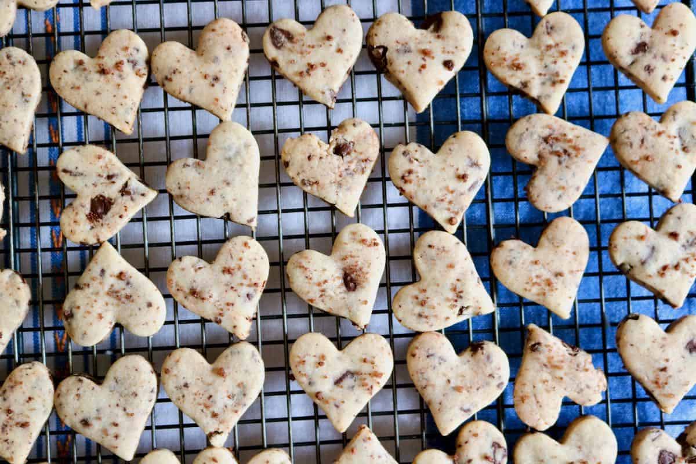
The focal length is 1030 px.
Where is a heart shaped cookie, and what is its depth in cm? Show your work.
Position in the image: (420, 53)
Opposite edges: (369, 58), (471, 44)
Size in the image = √((471 − 369)² + (58 − 44)²) = 103 px
Actual size ≈ 5.0 cm
Depth = focal length × actual size ÷ size in the image = 1030 × 5.0 ÷ 103 = 50.0 cm
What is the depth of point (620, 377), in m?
0.527
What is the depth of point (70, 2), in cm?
52.5
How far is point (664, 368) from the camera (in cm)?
50.0
